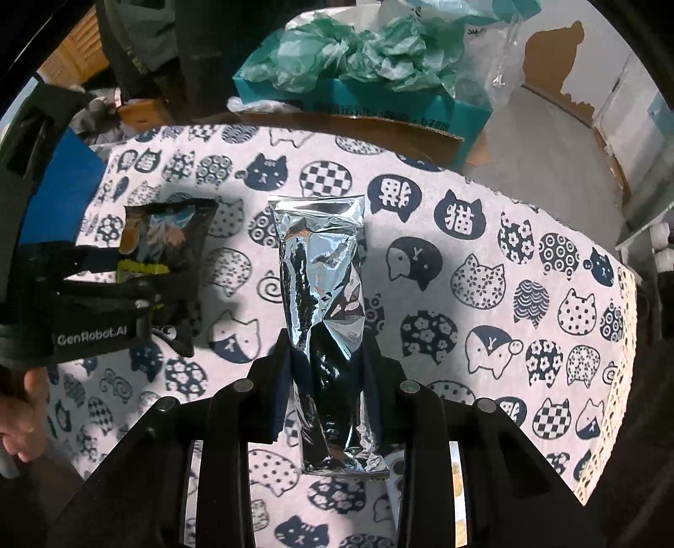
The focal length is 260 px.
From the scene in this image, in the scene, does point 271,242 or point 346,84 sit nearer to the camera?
point 271,242

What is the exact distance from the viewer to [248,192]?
0.656 feet

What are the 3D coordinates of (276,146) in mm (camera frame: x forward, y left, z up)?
(198, 42, 107)

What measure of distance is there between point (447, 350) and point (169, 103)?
92.3cm

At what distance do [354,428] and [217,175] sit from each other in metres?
0.219

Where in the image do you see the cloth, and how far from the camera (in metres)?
(484, 274), 0.159 metres

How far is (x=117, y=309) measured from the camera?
0.095 meters

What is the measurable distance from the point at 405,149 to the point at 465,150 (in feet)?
0.297

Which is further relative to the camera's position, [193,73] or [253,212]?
[193,73]

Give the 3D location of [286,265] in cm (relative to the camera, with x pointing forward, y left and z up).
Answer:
(11.2, 1.7, 0.3)

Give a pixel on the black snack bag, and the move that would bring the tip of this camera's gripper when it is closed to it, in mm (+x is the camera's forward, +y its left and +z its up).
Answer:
[164,235], offset (17, 107, 61)

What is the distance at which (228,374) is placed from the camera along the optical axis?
0.167 m

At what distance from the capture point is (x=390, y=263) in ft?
0.574

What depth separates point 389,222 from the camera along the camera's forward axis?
177 mm

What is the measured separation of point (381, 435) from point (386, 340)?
0.106m

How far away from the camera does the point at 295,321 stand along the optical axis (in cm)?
10.8

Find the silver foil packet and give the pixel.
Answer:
[324, 295]

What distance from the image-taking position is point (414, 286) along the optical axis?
17.0 cm

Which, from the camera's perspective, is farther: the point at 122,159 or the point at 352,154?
the point at 122,159

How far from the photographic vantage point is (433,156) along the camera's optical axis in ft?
1.083
